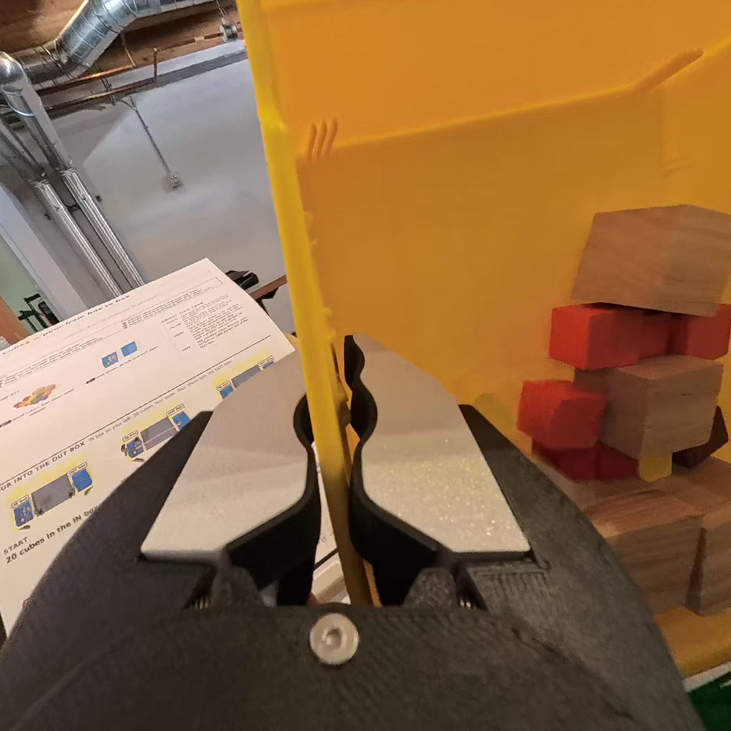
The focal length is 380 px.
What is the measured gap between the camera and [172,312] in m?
0.418

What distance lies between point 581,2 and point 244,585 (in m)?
0.195

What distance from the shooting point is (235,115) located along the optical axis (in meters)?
4.130

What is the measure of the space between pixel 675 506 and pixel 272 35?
219 millimetres

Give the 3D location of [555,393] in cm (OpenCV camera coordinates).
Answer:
(8.2, 1.2, 17.6)

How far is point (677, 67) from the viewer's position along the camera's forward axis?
0.173 m

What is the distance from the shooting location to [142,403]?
0.328m

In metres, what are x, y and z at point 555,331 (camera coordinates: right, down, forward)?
(0.085, -0.016, 0.184)

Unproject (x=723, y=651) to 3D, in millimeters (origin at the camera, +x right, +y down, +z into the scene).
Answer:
(151, 122, 175)

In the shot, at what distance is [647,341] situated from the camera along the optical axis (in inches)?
6.89

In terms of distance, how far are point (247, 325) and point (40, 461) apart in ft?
0.685

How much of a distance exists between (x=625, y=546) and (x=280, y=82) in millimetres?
211

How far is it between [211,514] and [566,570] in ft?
0.195

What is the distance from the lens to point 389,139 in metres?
0.162

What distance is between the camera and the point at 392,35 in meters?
0.127

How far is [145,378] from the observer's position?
345 millimetres

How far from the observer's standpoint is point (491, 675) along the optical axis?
4.6cm
